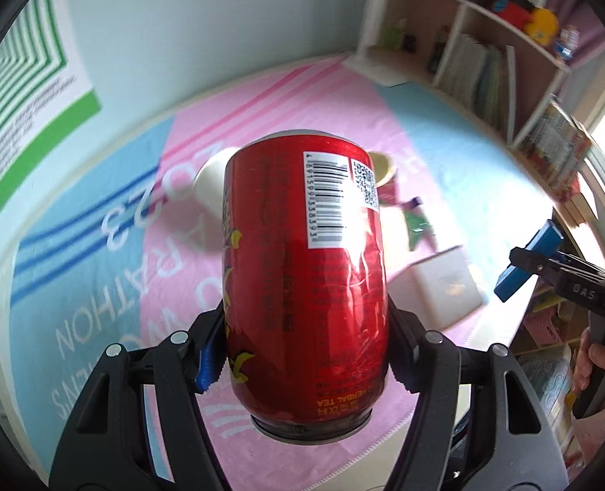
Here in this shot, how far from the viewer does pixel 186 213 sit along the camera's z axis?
0.892ft

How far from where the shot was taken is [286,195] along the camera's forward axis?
0.238 feet

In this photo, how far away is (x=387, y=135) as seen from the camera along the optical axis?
1.134ft

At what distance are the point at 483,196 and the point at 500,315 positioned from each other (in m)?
0.19

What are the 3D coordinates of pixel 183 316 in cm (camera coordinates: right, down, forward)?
(-12.4, 7.5, 22.2)

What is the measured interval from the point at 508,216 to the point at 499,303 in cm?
16.3

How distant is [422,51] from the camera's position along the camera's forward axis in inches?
21.64

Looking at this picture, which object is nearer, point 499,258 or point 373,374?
point 373,374

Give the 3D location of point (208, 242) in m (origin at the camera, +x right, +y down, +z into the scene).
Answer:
(-0.106, -0.003, 0.258)

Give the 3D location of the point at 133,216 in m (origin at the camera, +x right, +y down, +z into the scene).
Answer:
(-0.229, -0.035, 0.267)

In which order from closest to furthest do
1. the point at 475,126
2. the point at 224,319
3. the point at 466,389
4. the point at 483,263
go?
the point at 224,319 → the point at 466,389 → the point at 483,263 → the point at 475,126

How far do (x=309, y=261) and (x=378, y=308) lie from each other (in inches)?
1.28

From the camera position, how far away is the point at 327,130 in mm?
342

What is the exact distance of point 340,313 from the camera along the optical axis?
0.234ft

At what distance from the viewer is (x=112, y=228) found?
0.848ft

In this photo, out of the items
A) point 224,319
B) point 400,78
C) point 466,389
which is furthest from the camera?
point 400,78

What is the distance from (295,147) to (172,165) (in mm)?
309

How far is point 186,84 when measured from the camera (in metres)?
0.36

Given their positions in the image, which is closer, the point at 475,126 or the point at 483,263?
the point at 483,263

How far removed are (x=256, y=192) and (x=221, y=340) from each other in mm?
58

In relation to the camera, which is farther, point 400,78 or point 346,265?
point 400,78

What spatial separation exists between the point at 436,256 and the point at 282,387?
122 mm

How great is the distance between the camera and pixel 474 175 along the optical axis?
324 mm
